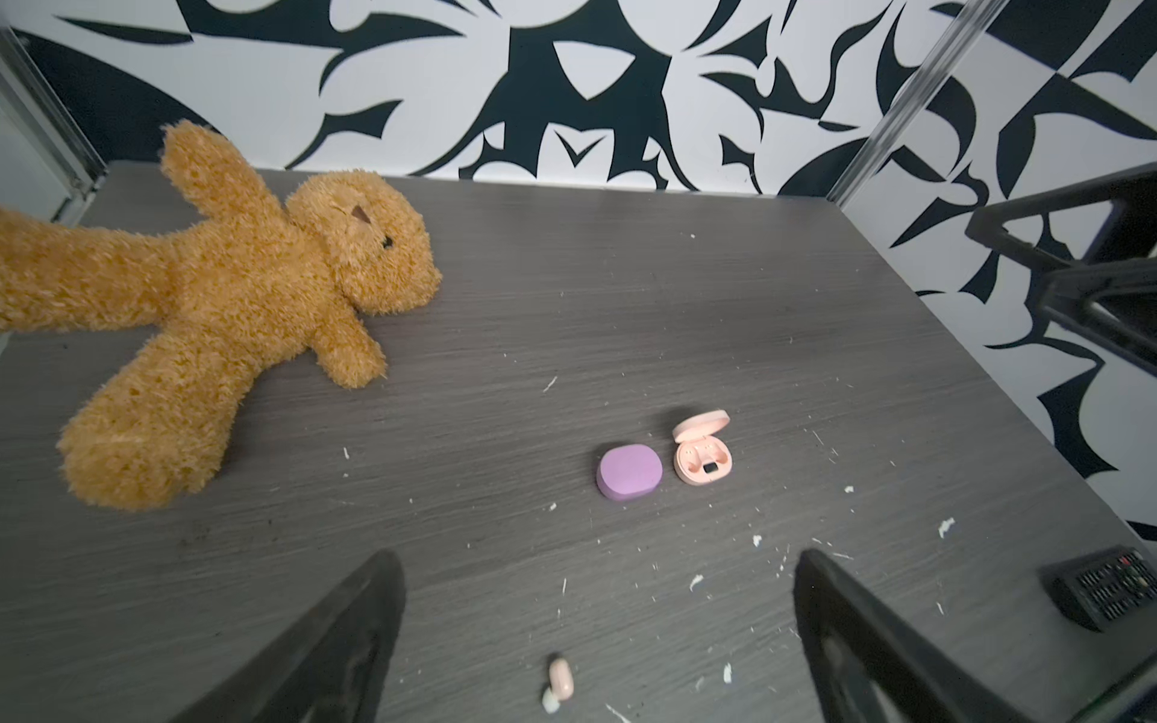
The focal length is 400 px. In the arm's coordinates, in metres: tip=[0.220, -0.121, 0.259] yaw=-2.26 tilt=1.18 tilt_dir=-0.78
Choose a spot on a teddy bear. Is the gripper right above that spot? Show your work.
Teddy bear: at (255, 287)
Where the gripper would land: (509, 668)
Error right in the image ≈ -0.233 m
Error up in the image ≈ 0.219 m
Image right, in the arm's axes = (cos(yaw), sin(yaw)) = (cos(-2.26), sin(-2.26)) = (-0.636, -0.772)
Image up, in the arm's axes = (-sin(yaw), cos(yaw)) = (0.772, -0.636)
Move = error right · image right + error up · image up = -0.233 · (-0.636, -0.772) + 0.219 · (0.772, -0.636) = (0.317, 0.041) m
Target = tip + move = (0.220, -0.121) + (0.317, 0.041) = (0.537, -0.080) m
Distance to move = √(0.317² + 0.041²) = 0.320 m
Lined up (within 0.02 m)? 0.320 ≥ 0.02, so no
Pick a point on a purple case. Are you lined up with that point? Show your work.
Purple case: at (628, 475)
Where the gripper would land: (509, 668)
Error right in the image ≈ 0.088 m
Error up in the image ≈ 0.127 m
Image right, in the arm's axes = (cos(yaw), sin(yaw)) = (cos(-2.26), sin(-2.26)) = (-0.636, -0.772)
Image up, in the arm's axes = (-sin(yaw), cos(yaw)) = (0.772, -0.636)
Move = error right · image right + error up · image up = 0.088 · (-0.636, -0.772) + 0.127 · (0.772, -0.636) = (0.042, -0.149) m
Target = tip + move = (0.220, -0.121) + (0.042, -0.149) = (0.262, -0.270) m
Distance to move = √(0.042² + (-0.149)²) = 0.155 m
Lined up (within 0.02 m)? 0.155 ≥ 0.02, so no
